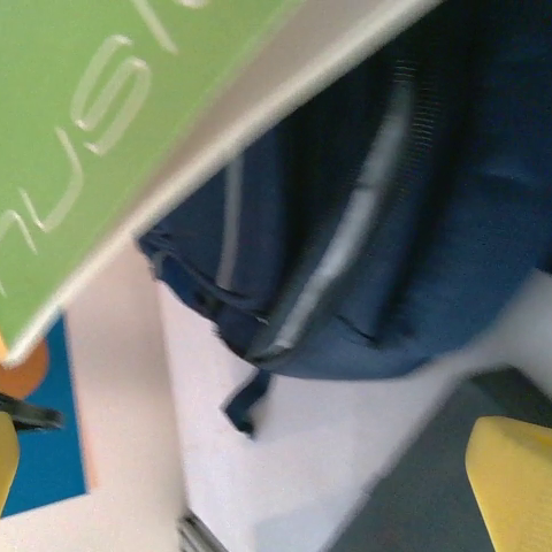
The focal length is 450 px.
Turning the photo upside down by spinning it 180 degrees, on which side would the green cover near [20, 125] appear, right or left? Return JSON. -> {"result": "right"}
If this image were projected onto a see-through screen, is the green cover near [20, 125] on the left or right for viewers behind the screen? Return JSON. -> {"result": "right"}
